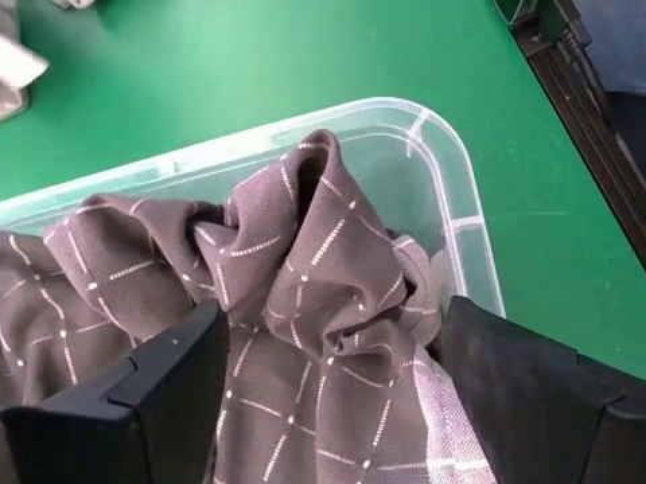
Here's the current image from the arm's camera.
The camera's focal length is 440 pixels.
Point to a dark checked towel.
(304, 269)
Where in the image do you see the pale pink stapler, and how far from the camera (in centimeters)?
This image doesn't seem to have a pale pink stapler in it.
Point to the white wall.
I don't see the white wall anywhere in the frame.
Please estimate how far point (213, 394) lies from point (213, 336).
About 1.3 cm apart.
